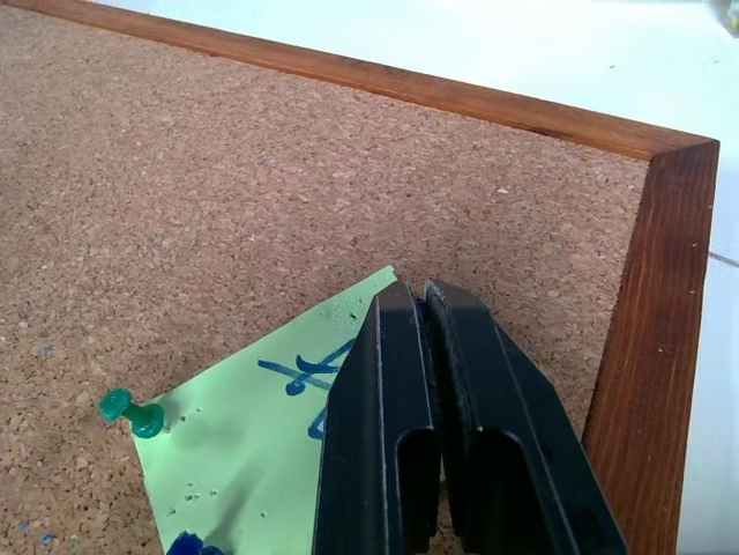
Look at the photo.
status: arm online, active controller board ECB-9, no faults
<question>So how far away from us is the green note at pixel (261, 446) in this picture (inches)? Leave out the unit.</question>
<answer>4.0</answer>
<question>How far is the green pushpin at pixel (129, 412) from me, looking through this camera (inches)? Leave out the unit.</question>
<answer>3.8</answer>
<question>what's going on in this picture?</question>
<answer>a dark gripper is reaching over a wood-framed cork board with a light green note on it that has blue writing and a green pushpin.</answer>
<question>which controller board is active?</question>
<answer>it's ECB-9</answer>
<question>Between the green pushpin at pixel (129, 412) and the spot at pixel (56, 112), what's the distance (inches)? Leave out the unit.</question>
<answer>6.1</answer>
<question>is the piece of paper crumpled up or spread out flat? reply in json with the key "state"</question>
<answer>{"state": "flat"}</answer>
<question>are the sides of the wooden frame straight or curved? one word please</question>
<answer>straight</answer>
